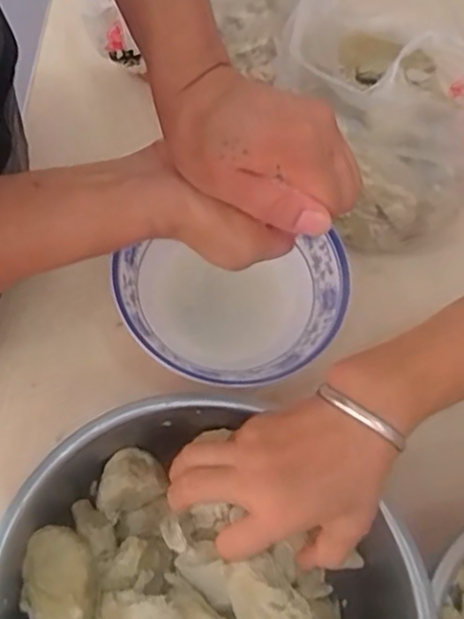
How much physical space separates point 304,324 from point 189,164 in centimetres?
26.1

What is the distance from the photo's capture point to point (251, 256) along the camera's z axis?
14.92 inches

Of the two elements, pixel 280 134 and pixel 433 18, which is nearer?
pixel 280 134

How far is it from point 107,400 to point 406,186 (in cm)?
32.1

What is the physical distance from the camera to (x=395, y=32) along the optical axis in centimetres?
64.3

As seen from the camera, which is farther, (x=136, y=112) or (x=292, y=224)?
(x=136, y=112)

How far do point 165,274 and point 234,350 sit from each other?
9.0 cm

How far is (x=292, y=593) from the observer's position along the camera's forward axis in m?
0.406

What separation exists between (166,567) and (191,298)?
22.0 cm

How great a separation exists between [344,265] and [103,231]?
0.253 m

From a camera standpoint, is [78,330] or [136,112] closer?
[78,330]

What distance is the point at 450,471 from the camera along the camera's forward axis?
577 millimetres

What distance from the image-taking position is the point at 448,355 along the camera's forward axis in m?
0.424

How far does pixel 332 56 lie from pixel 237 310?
0.235m

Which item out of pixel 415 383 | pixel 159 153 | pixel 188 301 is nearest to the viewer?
pixel 159 153

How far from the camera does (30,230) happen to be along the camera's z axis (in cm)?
33.1

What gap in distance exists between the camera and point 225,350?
1.786 feet

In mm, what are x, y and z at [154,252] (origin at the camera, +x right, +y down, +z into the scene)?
(-70, -50, 544)

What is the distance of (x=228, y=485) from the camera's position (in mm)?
395

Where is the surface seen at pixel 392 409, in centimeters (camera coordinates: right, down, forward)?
(9.8, 6.3, 40.4)

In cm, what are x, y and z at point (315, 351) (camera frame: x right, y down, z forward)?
(6.6, 3.5, 51.8)

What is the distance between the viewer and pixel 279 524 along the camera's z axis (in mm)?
385

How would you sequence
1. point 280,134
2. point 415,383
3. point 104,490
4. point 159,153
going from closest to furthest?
point 280,134 → point 159,153 → point 415,383 → point 104,490
